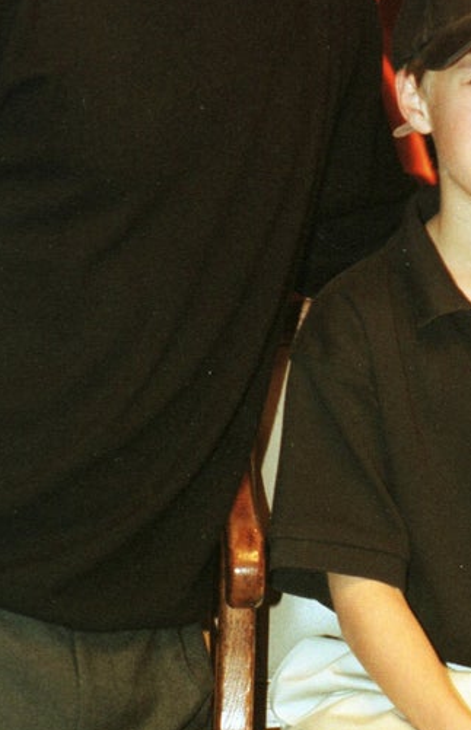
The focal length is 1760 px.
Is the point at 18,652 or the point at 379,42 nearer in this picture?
the point at 18,652

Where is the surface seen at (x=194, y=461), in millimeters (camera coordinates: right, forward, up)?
(-47, 2060, -111)

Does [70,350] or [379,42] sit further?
[379,42]

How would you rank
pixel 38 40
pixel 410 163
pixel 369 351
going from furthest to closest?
1. pixel 410 163
2. pixel 369 351
3. pixel 38 40

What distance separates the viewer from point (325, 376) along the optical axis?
2267mm

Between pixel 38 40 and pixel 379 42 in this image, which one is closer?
pixel 38 40

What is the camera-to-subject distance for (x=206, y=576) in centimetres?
219

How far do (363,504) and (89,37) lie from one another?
682 mm

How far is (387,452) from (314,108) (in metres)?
0.45

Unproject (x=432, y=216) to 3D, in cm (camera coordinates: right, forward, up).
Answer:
(27, 239, 20)

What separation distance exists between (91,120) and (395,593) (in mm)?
698

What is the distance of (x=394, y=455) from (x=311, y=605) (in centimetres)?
31

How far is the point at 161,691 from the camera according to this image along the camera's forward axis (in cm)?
214

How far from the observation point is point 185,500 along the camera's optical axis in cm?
209

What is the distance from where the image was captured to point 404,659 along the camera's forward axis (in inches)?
83.7

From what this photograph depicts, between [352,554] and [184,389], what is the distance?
1.05ft

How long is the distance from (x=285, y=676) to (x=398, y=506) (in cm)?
31

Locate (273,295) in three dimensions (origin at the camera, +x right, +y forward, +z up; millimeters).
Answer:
(46, 2115, 84)

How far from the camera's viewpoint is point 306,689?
2.33 meters

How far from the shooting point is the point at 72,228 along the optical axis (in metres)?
1.97

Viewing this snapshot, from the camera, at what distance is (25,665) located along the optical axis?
79.3 inches

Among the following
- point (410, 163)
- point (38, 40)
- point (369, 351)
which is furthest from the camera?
point (410, 163)

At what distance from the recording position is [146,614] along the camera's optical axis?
81.5 inches
